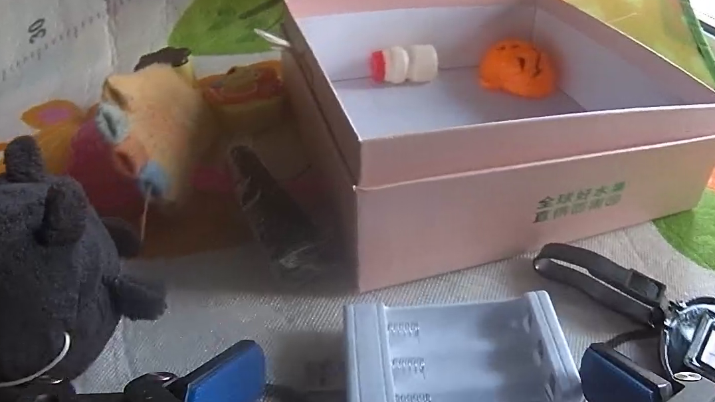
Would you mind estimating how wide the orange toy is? Maybe 55 mm.
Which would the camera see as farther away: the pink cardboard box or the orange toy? The orange toy sits farther back.
